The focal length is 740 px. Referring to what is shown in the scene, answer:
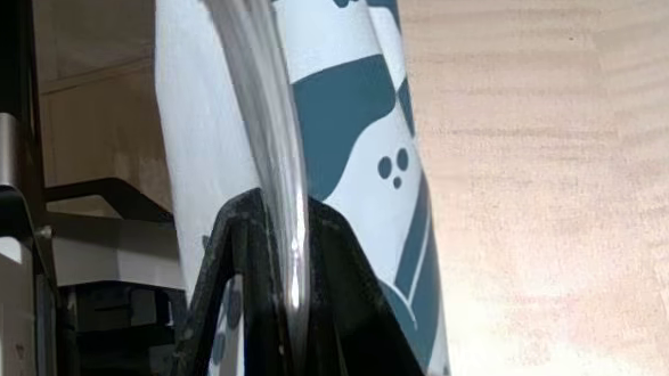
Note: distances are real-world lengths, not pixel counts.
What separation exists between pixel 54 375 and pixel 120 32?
2.781 ft

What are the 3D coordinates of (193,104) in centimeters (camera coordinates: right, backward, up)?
(-2.8, -14.6, 1.7)

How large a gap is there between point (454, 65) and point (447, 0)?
0.030 meters

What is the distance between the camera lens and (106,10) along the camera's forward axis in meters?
1.202

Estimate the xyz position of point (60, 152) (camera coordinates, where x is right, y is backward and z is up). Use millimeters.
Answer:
(-434, -1127, 58)

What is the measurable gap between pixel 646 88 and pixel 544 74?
3.6 cm

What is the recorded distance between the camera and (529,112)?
29.5 centimetres

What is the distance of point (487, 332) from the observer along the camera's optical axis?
0.268 meters

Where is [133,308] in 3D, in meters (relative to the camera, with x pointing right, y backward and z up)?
(-0.230, -0.814, -0.137)

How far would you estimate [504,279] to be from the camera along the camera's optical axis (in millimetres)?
274

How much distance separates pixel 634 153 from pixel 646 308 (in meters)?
0.057

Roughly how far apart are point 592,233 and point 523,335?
45 millimetres

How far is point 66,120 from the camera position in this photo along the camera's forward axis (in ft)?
3.739

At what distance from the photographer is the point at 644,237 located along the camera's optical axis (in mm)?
277

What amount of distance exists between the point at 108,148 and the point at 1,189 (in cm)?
69.4

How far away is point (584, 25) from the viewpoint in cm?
30.7

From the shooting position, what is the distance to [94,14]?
1201 mm

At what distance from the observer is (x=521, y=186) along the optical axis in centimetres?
28.6
